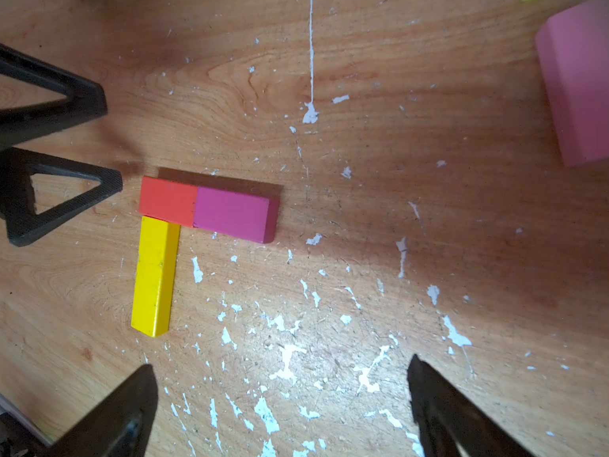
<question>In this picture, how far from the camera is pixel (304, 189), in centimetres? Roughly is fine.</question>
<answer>~18 centimetres</answer>
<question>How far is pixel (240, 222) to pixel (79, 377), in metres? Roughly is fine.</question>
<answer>~0.26 metres</answer>
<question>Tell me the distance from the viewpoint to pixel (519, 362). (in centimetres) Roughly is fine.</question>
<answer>~14 centimetres</answer>
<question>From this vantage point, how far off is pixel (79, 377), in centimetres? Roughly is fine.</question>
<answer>~27 centimetres</answer>
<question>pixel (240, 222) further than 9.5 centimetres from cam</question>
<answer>yes</answer>
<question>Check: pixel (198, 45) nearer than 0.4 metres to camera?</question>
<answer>yes</answer>
